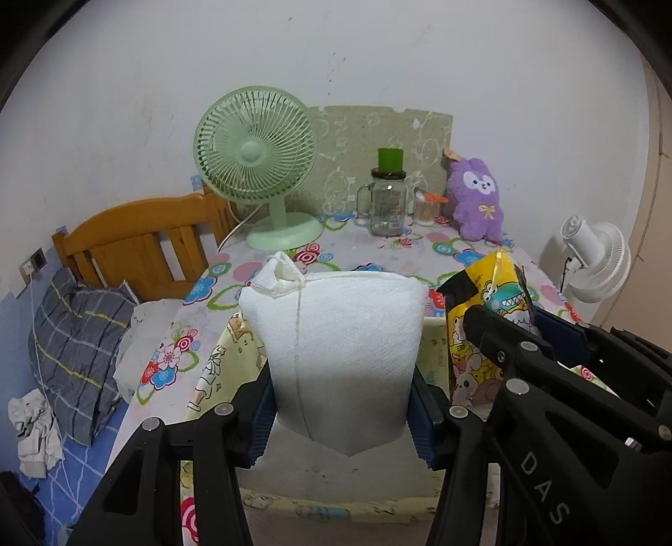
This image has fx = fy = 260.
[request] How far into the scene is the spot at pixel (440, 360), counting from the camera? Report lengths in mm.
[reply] Somewhere near 210 mm.
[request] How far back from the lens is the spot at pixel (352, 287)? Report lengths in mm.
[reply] Roughly 99 mm.
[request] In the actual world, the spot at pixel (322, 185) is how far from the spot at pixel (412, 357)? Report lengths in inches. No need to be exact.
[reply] Close to 23 in.
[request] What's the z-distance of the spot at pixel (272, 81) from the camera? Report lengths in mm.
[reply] It's roughly 433 mm from the lens.
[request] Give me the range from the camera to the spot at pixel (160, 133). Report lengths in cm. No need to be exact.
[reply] Maybe 47 cm.
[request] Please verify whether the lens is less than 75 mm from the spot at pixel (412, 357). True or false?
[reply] false
